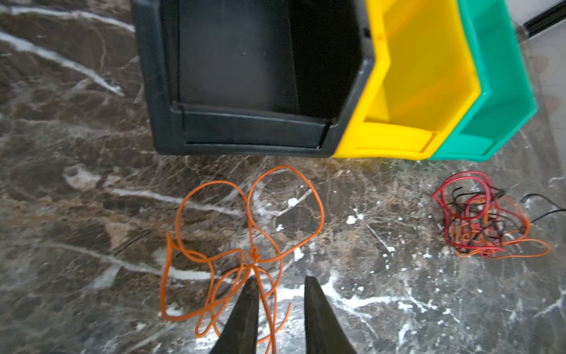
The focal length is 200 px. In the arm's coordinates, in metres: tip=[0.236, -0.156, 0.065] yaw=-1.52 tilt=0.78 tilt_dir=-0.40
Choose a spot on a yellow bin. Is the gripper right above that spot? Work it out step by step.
Yellow bin: at (395, 141)
Spot straight below the gripper: (247, 268)
Offset right in the picture ≈ 0.117 m
Offset up in the picture ≈ 0.095 m
Picture right, in the arm's axes = (cos(yaw), sin(yaw)) = (cos(-1.52), sin(-1.52)) = (0.051, -0.999)
Picture up, in the arm's axes = (-sin(yaw), cos(yaw)) = (0.999, 0.051)
Move = offset right × picture right + offset up × picture up = 0.117 × (0.051, -0.999) + 0.095 × (0.999, 0.051) = (0.101, -0.112) m
New position = tip + move = (0.236, -0.156) + (0.101, -0.112) = (0.337, -0.268) m
Length of the move = √(0.101² + (-0.112)²) = 0.151 m
Lined up (within 0.02 m)? 0.151 ≥ 0.02, so no
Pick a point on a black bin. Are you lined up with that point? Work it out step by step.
Black bin: at (254, 131)
Spot straight below the gripper: (247, 268)
Offset right in the picture ≈ -0.009 m, after correcting for the viewing angle (in raw pixels, the point is right of the landing spot)
Offset up in the picture ≈ 0.082 m
Picture right, in the arm's axes = (cos(yaw), sin(yaw)) = (cos(-1.52), sin(-1.52)) = (0.051, -0.999)
Picture up, in the arm's axes = (-sin(yaw), cos(yaw)) = (0.999, 0.051)
Move = offset right × picture right + offset up × picture up = -0.009 × (0.051, -0.999) + 0.082 × (0.999, 0.051) = (0.081, 0.013) m
New position = tip + move = (0.236, -0.156) + (0.081, 0.013) = (0.317, -0.143) m
Length of the move = √(0.081² + 0.013²) = 0.082 m
Lined up (within 0.02 m)? 0.082 ≥ 0.02, so no
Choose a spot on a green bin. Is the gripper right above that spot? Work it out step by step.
Green bin: at (478, 147)
Spot straight below the gripper: (247, 268)
Offset right in the picture ≈ 0.256 m
Offset up in the picture ≈ 0.109 m
Picture right, in the arm's axes = (cos(yaw), sin(yaw)) = (cos(-1.52), sin(-1.52)) = (0.051, -0.999)
Picture up, in the arm's axes = (-sin(yaw), cos(yaw)) = (0.999, 0.051)
Move = offset right × picture right + offset up × picture up = 0.256 × (0.051, -0.999) + 0.109 × (0.999, 0.051) = (0.122, -0.250) m
New position = tip + move = (0.236, -0.156) + (0.122, -0.250) = (0.358, -0.406) m
Length of the move = √(0.122² + (-0.250)²) = 0.278 m
Lined up (within 0.02 m)? 0.278 ≥ 0.02, so no
